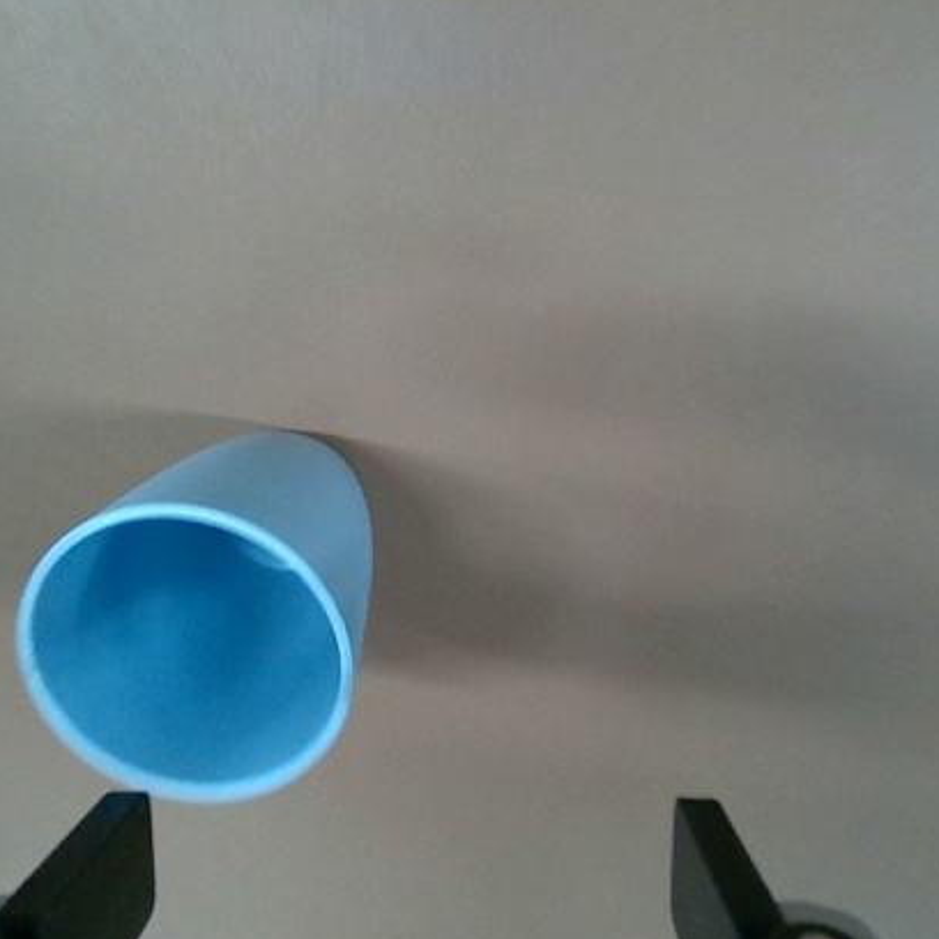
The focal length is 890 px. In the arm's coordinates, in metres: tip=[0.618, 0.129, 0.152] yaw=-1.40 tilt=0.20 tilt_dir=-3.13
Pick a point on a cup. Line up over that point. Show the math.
Cup: at (194, 617)
Going straight down, the gripper lands at: (457, 534)
Gap right in the picture ~ -0.078 m
Gap up in the picture ~ -0.012 m
Picture right, in the arm's axes = (cos(yaw), sin(yaw)) = (cos(-1.40), sin(-1.40)) = (0.170, -0.985)
Picture up, in the arm's axes = (-sin(yaw), cos(yaw)) = (0.985, 0.170)
Move = gap right * picture right + gap up * picture up = -0.078 * (0.170, -0.985) + (-0.012) * (0.985, 0.170) = (-0.025, 0.075) m
Target = tip + move = (0.618, 0.129) + (-0.025, 0.075) = (0.593, 0.204) m
Distance to move = sqrt((-0.025)**2 + 0.075**2) = 0.079 m
Lined up before moving (within 0.02 m)? 0.079 >= 0.02, so no
